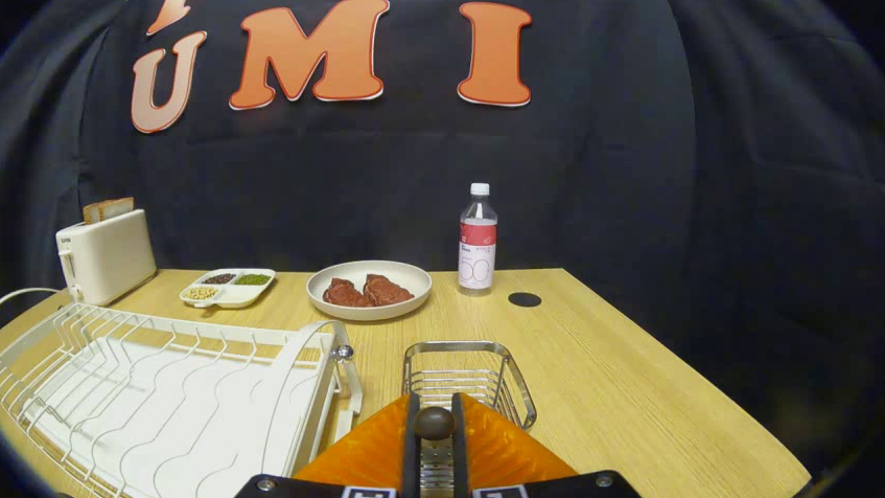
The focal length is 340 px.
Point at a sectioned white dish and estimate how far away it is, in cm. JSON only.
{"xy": [235, 295], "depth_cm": 46.4}
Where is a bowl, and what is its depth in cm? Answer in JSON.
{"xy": [406, 274], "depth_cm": 56.6}
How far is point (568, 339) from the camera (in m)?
0.387
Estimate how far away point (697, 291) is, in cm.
64.3
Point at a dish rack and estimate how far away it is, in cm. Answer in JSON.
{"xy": [169, 405], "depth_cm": 21.3}
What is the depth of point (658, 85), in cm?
57.8
